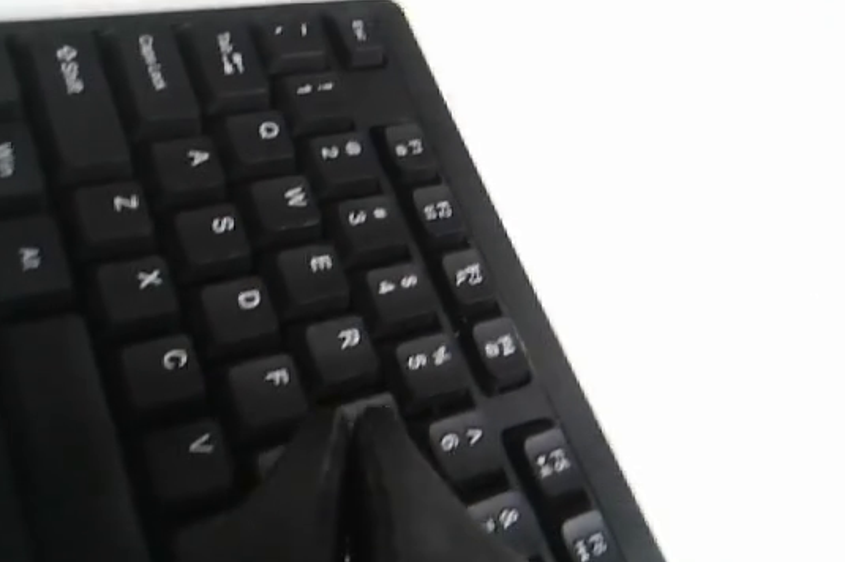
alignment move for the keyboard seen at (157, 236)?
=> Adjust 41 millimetres to the left and 25 millimetres up.
how much further forward from the jaw tips to the keyboard
=> Estimated 64 millimetres.
